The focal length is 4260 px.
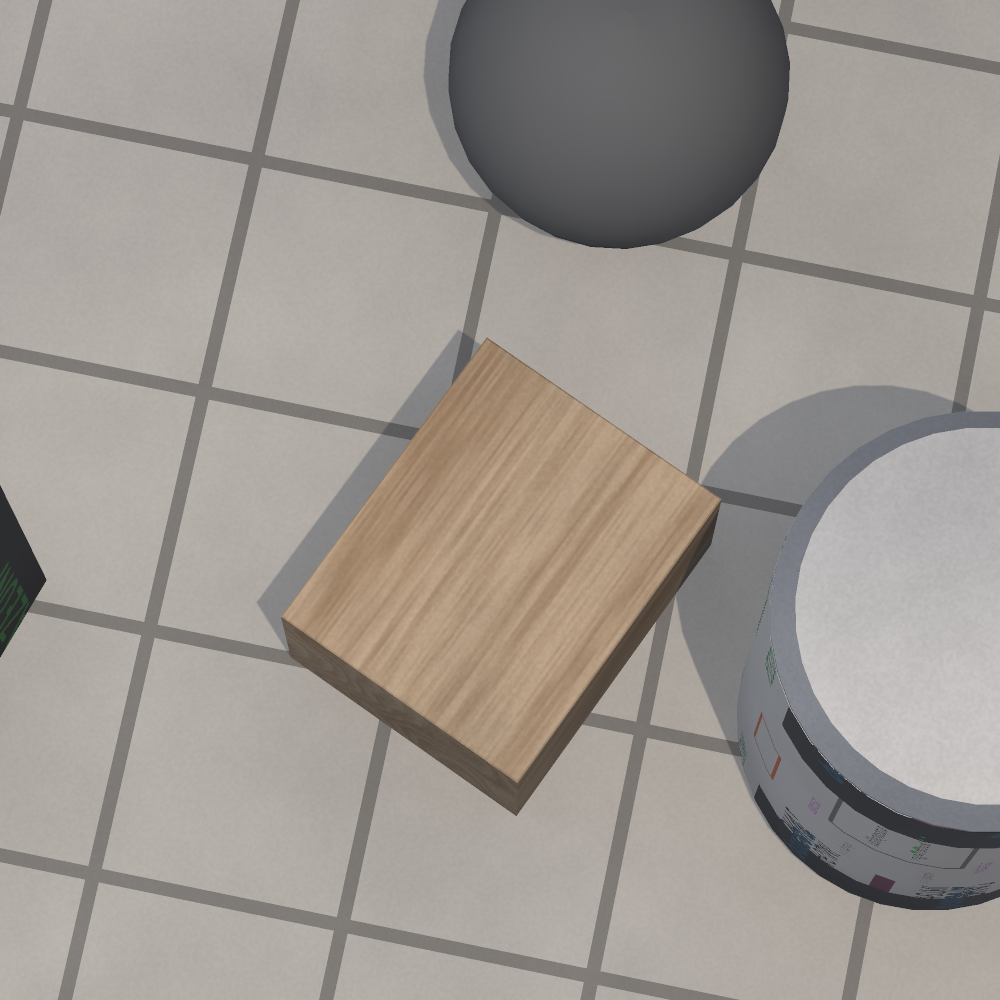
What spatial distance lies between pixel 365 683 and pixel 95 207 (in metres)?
0.12

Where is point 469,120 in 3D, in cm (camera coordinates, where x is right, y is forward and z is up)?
(-0.6, 81.8, 7.3)

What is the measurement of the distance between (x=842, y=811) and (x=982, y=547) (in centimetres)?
5.6

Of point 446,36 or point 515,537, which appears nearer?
point 515,537

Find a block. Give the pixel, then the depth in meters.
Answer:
[501,575], 0.801 meters

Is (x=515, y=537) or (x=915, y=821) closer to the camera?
(x=915, y=821)

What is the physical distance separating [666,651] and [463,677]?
0.192ft

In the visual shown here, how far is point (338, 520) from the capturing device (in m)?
0.84

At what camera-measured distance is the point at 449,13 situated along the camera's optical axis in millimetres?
869

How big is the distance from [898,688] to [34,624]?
0.20 metres

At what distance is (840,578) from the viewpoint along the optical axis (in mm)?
730

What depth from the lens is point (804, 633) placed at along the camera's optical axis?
2.388ft

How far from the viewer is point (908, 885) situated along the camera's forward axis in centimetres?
79.4

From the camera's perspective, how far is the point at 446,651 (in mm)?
797

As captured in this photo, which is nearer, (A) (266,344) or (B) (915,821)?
(B) (915,821)

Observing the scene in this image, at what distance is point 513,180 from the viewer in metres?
0.82

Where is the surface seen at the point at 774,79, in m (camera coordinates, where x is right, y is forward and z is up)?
(0.053, 0.815, 0.081)

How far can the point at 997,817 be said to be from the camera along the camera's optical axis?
28.46 inches
